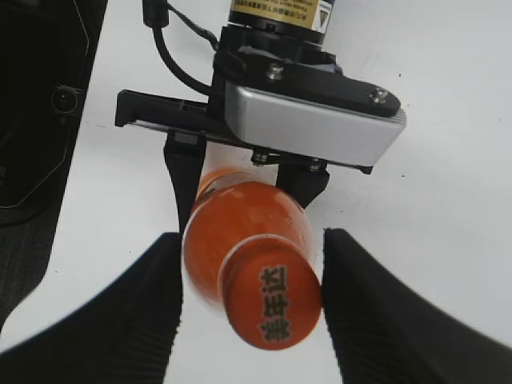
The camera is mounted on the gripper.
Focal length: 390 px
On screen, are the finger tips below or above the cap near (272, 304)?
Above.

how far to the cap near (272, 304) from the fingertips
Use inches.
0.6 in.

